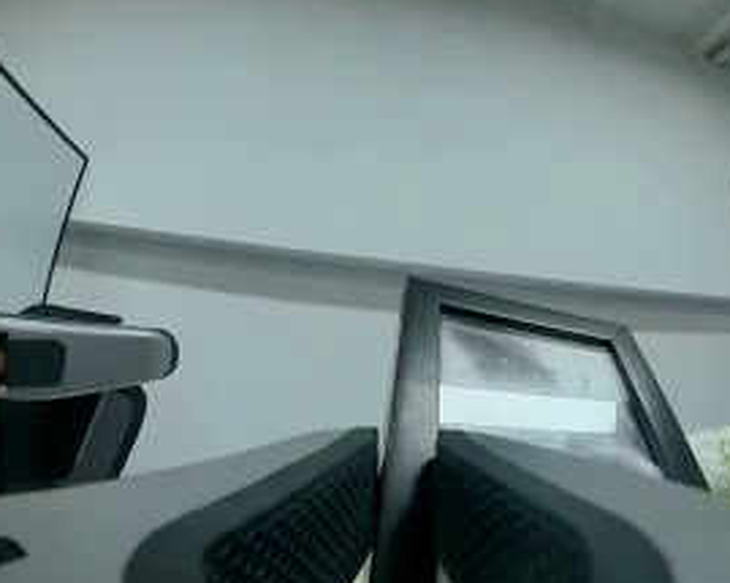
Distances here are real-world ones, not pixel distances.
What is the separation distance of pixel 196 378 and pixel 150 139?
90.2 centimetres

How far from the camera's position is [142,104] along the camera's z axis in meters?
1.449

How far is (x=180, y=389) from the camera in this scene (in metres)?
1.418

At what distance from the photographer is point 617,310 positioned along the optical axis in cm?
156.8

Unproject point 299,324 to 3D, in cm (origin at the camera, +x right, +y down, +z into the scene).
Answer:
(-23.6, 11.9, 148.7)

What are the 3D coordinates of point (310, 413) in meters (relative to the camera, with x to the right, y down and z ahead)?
(-0.193, 0.429, 1.431)

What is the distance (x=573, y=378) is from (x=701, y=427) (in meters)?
2.070

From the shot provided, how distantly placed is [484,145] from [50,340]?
1613 mm

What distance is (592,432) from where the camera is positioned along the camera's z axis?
5.01 inches

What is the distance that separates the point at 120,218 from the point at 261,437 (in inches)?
36.09

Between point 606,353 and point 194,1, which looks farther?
point 194,1

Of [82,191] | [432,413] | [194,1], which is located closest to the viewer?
[432,413]

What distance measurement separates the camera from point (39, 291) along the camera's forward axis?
1.227m

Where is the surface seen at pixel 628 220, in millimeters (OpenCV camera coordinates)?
(1114, -282, 1501)

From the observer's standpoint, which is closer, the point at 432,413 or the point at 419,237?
the point at 432,413

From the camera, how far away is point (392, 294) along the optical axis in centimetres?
152.8

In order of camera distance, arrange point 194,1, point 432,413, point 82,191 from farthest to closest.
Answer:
point 194,1 → point 82,191 → point 432,413

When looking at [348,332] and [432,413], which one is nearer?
[432,413]

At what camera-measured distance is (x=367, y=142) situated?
1479 millimetres

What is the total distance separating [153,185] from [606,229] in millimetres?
1771

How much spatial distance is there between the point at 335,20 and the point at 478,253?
3.978 feet

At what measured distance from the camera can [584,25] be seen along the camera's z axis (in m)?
1.711

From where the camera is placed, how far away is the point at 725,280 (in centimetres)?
148.9
